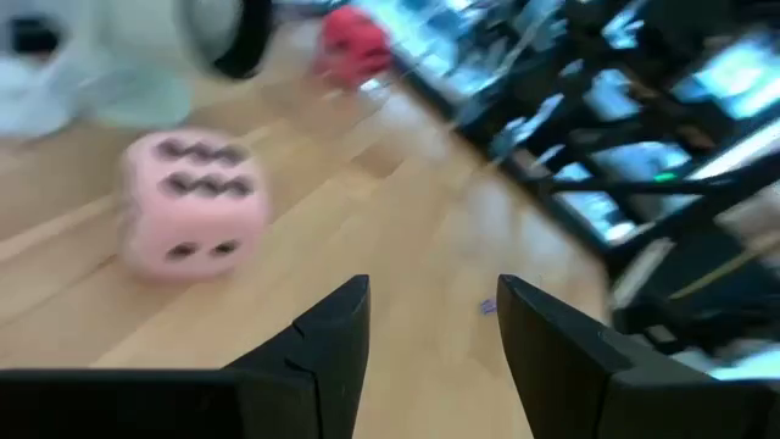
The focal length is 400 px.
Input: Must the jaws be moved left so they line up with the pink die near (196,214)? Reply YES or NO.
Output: YES
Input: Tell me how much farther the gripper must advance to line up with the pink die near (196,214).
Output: That'd be 156mm.
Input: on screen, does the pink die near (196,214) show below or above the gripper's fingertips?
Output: The pink die near (196,214) appears above the gripper's fingertips in the image.
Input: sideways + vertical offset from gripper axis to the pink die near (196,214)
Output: It's 145mm to the left and 29mm down.
